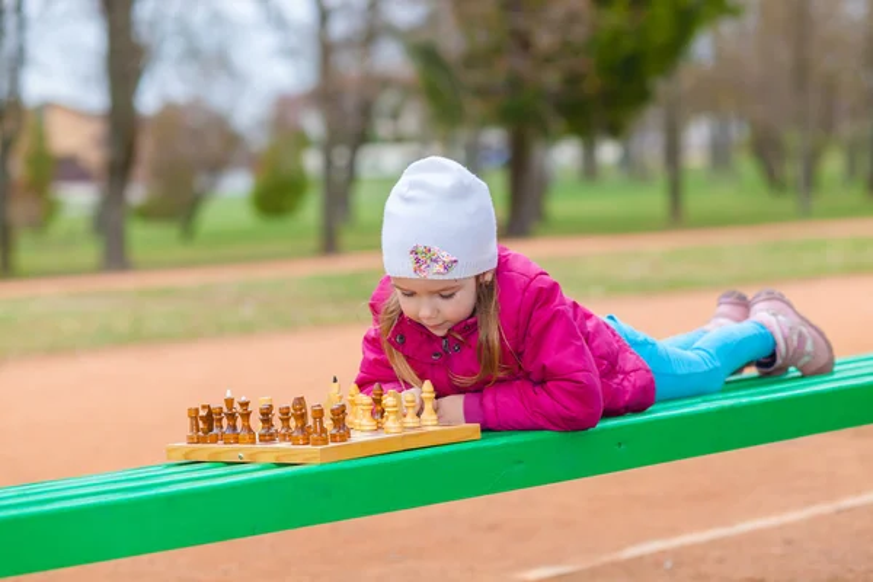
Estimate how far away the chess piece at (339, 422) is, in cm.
341.4
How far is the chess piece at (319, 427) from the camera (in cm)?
338.7
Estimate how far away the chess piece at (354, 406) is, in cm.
361.9
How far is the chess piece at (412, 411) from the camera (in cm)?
357.0
